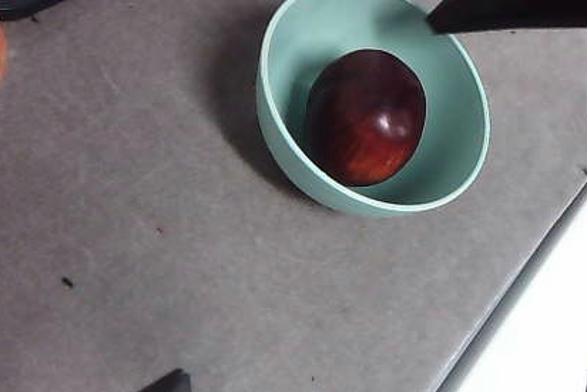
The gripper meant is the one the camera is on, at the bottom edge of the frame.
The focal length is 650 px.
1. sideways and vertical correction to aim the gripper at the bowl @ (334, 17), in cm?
3.0 to the left; 5.6 up
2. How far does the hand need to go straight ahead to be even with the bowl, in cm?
24.5
